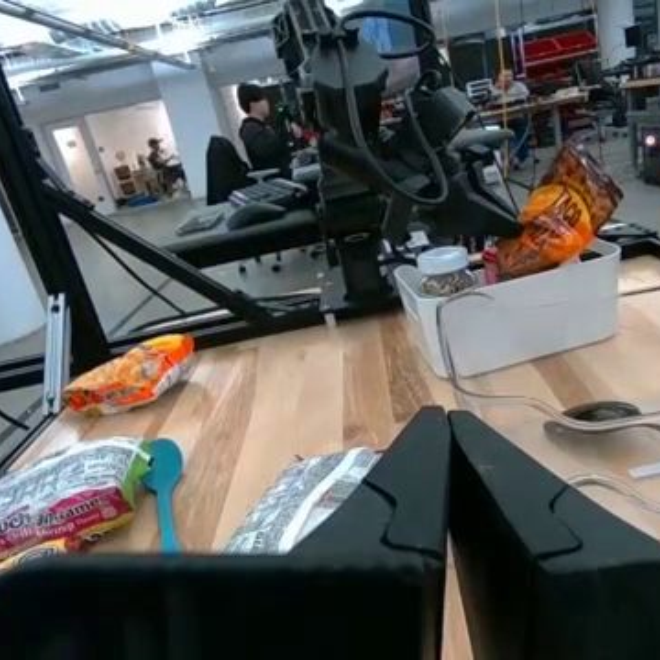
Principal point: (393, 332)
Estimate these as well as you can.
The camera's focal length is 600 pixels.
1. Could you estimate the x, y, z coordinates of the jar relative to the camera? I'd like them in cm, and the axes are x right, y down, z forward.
4.3, -6.2, 52.1
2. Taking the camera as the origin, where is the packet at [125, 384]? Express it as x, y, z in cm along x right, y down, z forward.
-27.6, 5.2, 61.1
